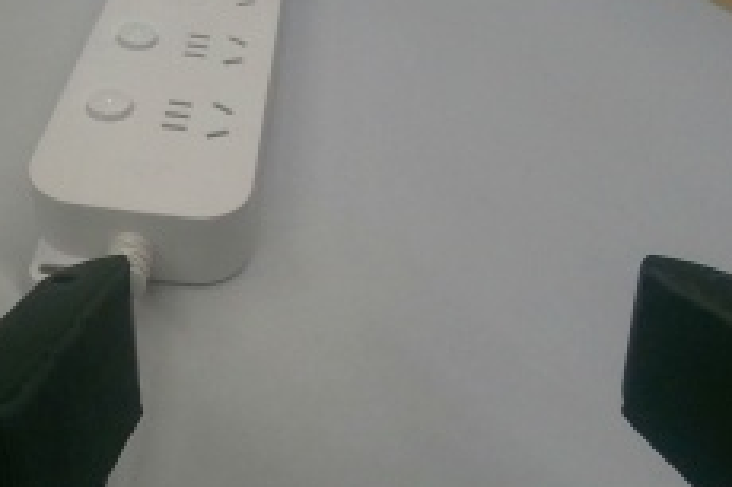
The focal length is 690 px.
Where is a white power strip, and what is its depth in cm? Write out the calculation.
Position in the image: (144, 163)
Opposite edges: (68, 87), (261, 112)
Size in pixels = sqrt((261 - 68)^2 + (112 - 87)^2) = 195 px
True size: about 6.5 cm
Depth = focal length * true size / size in pixels = 690 * 6.5 / 195 = 23.0 cm
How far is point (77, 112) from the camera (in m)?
0.23
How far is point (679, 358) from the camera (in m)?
0.09
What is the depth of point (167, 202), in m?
0.20
